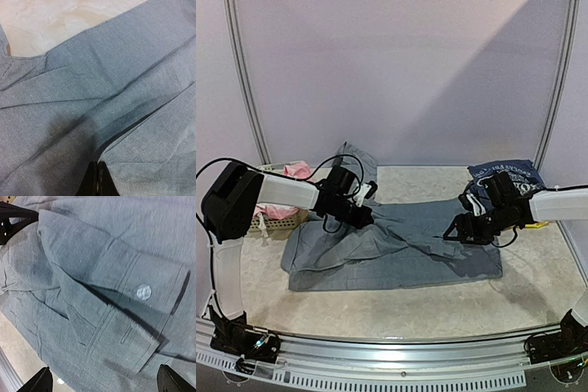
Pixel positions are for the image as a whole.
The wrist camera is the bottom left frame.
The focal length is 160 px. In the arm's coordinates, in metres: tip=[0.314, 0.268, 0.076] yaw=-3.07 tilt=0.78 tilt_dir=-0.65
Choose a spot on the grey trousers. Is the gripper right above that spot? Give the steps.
Grey trousers: at (93, 276)
Spot straight below the gripper: (139, 353)
Error right in the image ≈ -0.047 m
Error up in the image ≈ 0.075 m
Image right, in the arm's axes = (cos(yaw), sin(yaw)) = (cos(-3.07), sin(-3.07)) = (-0.997, -0.072)
Image up, in the arm's axes = (-sin(yaw), cos(yaw)) = (0.072, -0.997)
Move = error right × image right + error up × image up = -0.047 × (-0.997, -0.072) + 0.075 × (0.072, -0.997) = (0.052, -0.071) m
New position = tip + move = (0.314, 0.268) + (0.052, -0.071) = (0.366, 0.197) m
Length of the move = √(0.052² + (-0.071)²) = 0.088 m
Lined up (within 0.02 m)? 0.088 ≥ 0.02, so no
